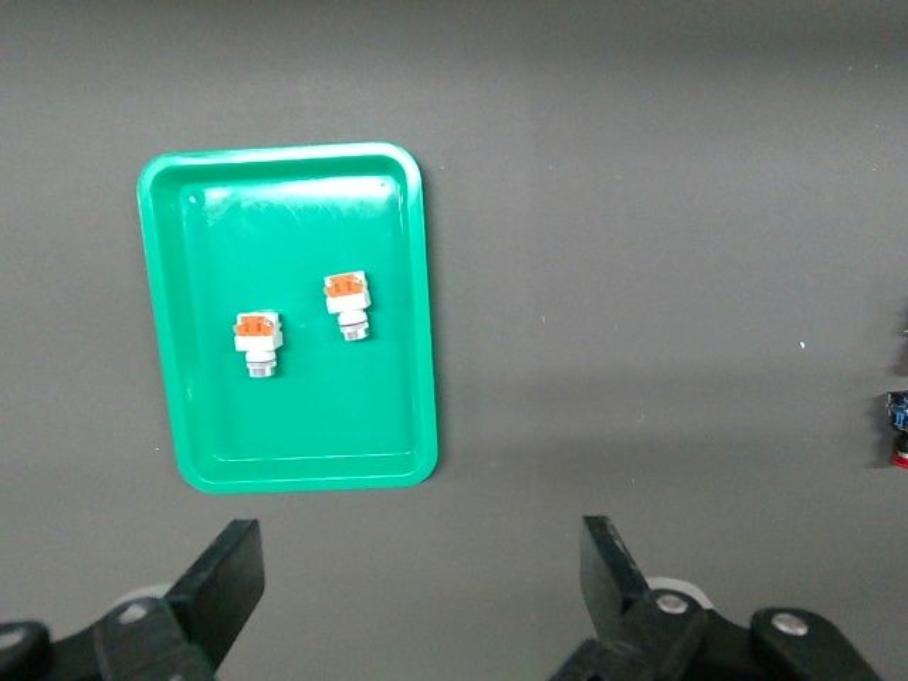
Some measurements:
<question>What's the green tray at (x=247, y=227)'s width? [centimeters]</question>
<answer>roughly 26.5 cm</answer>
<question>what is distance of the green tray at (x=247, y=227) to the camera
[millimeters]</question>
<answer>Depth: 538 mm.</answer>
